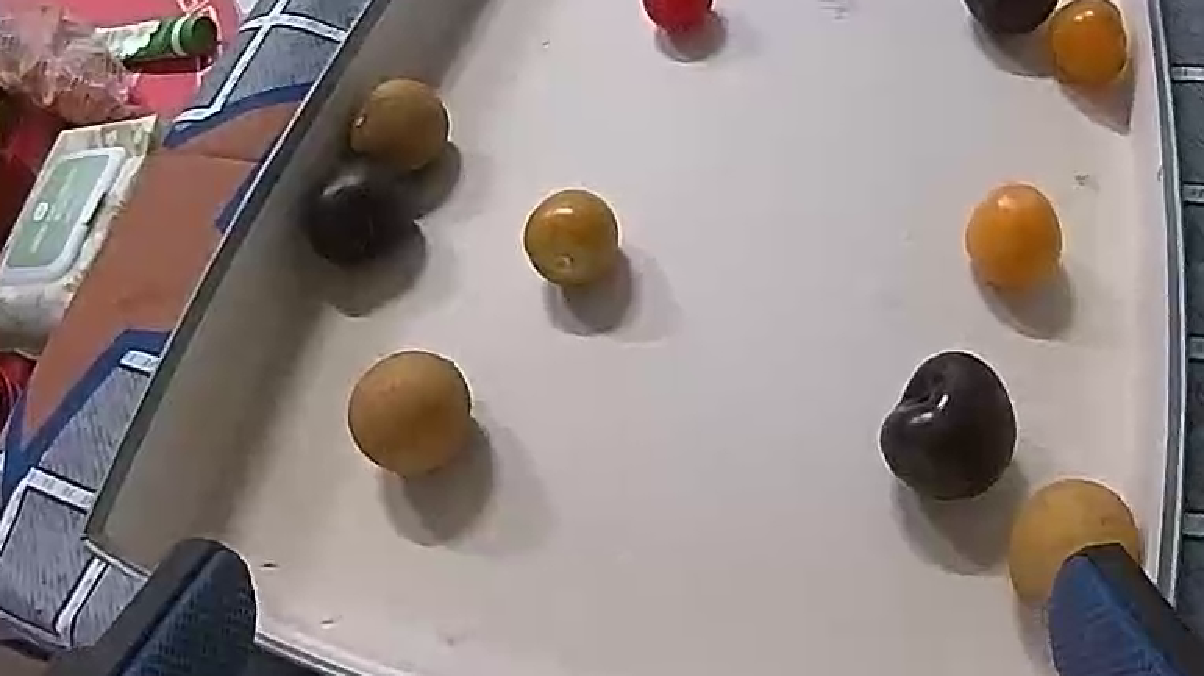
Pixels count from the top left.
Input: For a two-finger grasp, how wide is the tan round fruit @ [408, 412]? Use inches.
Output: 1.0
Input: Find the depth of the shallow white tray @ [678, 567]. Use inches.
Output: 7.3
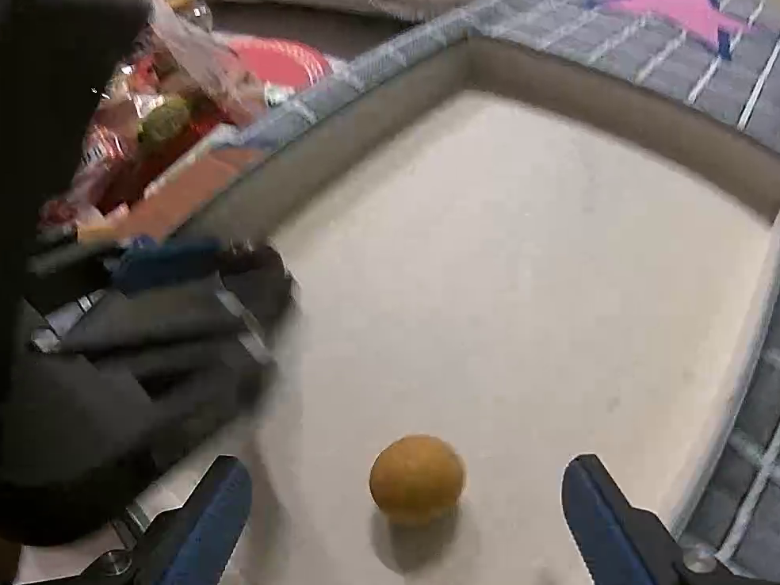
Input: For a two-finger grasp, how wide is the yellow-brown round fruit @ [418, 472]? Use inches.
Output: 1.0
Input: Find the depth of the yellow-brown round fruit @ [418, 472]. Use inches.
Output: 5.1
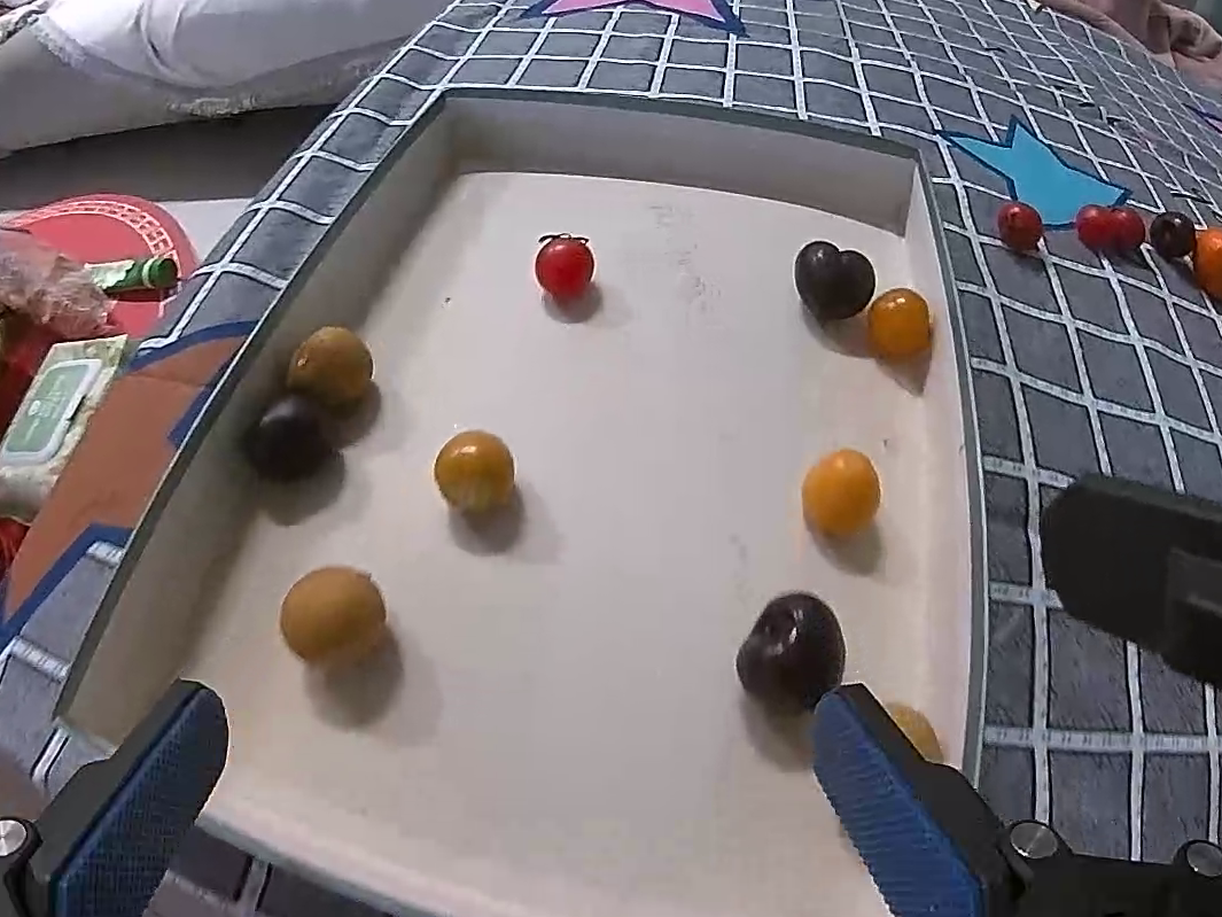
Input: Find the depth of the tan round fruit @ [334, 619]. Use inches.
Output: 6.4
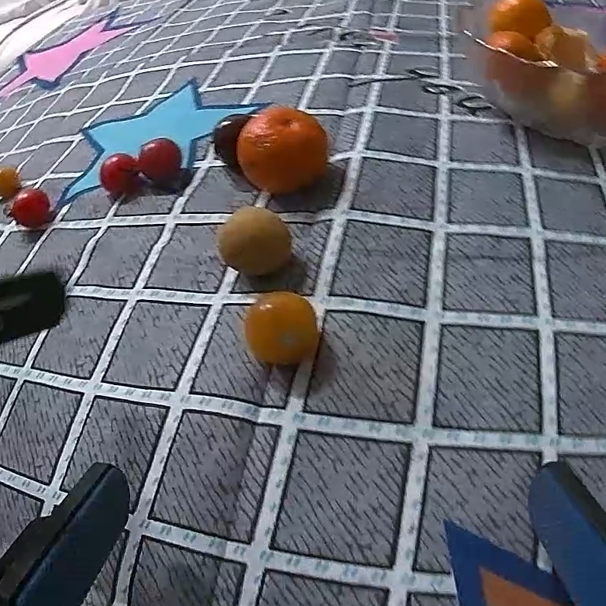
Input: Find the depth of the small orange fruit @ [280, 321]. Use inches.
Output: 5.6
